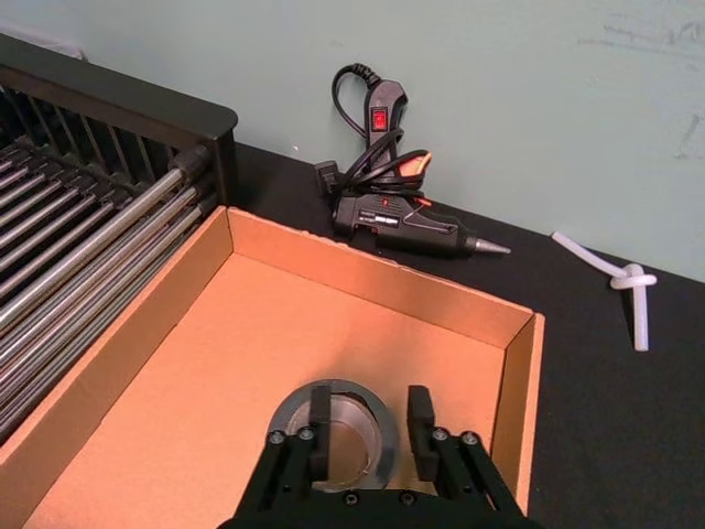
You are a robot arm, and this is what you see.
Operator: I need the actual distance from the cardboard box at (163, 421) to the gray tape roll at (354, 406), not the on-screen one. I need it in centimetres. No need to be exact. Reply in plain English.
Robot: About 10cm.
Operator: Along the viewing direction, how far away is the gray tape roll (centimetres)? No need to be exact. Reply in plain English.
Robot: Its depth is about 21cm.
